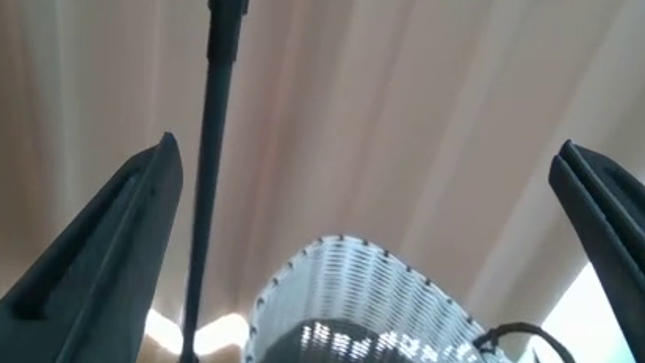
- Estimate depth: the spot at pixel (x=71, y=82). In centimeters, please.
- approx. 71.1 cm
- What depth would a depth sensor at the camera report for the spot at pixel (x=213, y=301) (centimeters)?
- approx. 101.9 cm
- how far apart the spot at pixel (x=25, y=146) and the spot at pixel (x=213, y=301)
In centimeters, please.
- approx. 44.9 cm
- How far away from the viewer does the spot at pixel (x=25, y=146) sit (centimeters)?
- approx. 75.8 cm
